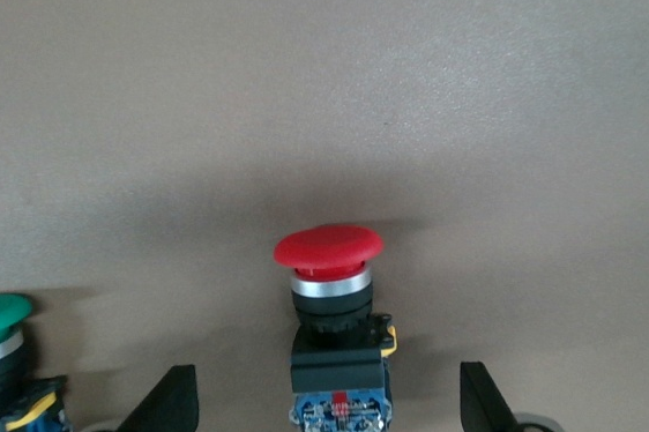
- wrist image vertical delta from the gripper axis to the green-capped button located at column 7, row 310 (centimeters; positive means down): -1.9
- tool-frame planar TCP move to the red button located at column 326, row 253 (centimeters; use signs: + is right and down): 0.0, -4.5
